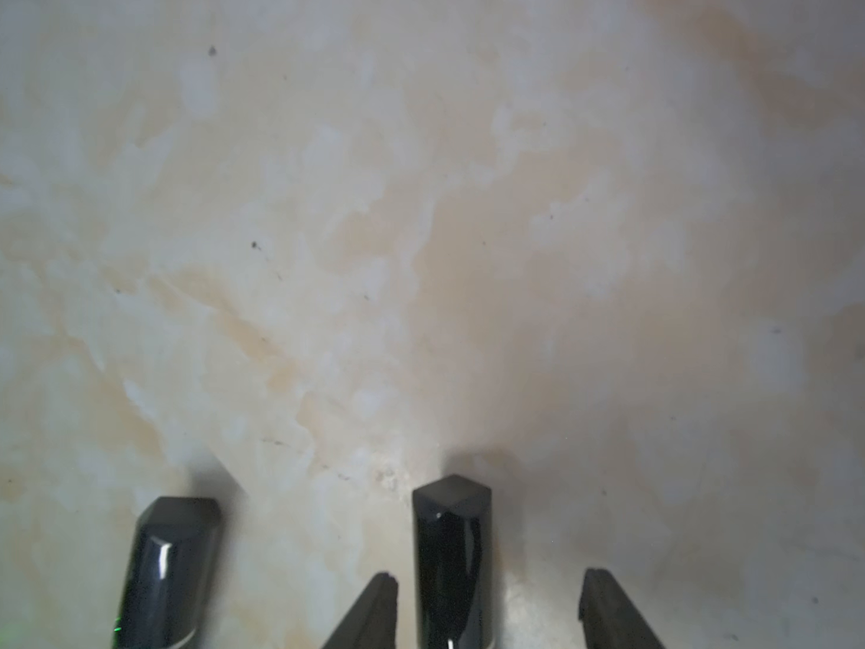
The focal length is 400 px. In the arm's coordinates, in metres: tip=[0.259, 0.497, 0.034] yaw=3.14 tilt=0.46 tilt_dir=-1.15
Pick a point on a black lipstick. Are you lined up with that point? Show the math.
Black lipstick: at (453, 577)
Going straight down, the gripper lands at: (492, 574)
Gap right in the picture ~ -0.009 m
Gap up in the picture ~ 0.001 m
Picture right, in the arm's axes = (cos(yaw), sin(yaw)) = (cos(3.14), sin(3.14)) = (-1.000, 0.002)
Picture up, in the arm's axes = (-sin(yaw), cos(yaw)) = (-0.002, -1.000)
Move = gap right * picture right + gap up * picture up = -0.009 * (-1.000, 0.002) + 0.001 * (-0.002, -1.000) = (0.009, -0.001) m
Goal = tip + move = (0.259, 0.497) + (0.009, -0.001) = (0.268, 0.496) m
Distance to move = sqrt(0.009**2 + (-0.001)**2) = 0.009 m
Lined up (within 0.02 m)? 0.009 < 0.02, so yes
